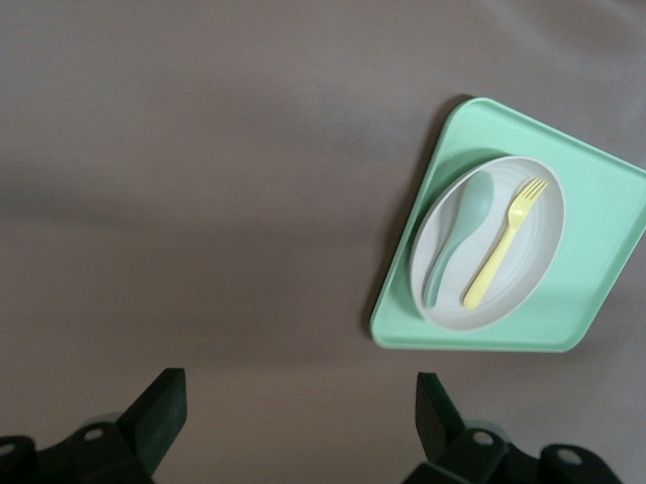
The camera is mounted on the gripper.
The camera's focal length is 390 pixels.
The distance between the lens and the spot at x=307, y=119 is 30.7 centimeters.
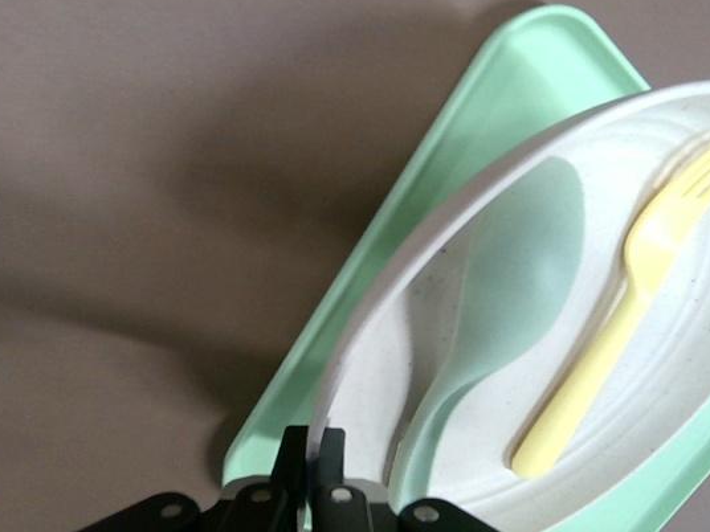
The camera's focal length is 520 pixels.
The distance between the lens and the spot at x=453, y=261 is 15.1 centimeters.
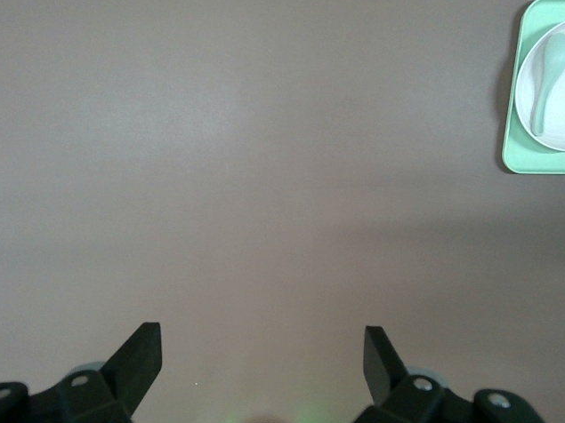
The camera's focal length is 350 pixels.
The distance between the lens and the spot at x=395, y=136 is 57.2 centimeters.
